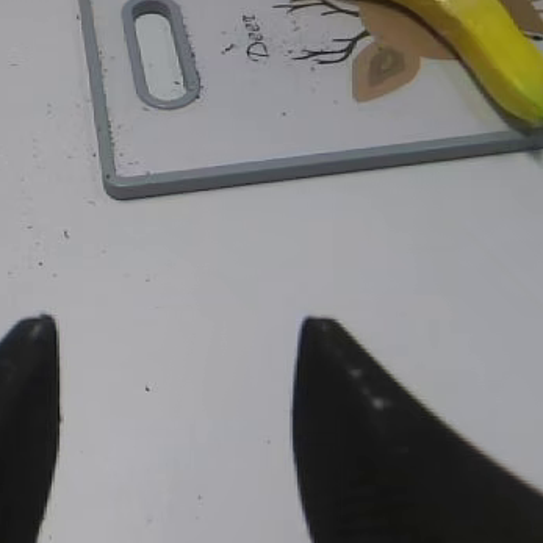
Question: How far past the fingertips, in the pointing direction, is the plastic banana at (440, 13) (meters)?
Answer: 0.388 m

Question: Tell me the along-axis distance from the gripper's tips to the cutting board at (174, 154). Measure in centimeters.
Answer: 31.5 cm

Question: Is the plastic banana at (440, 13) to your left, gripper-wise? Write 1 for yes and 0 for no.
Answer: 0

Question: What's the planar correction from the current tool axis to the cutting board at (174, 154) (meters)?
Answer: 0.003 m to the right / 0.072 m down

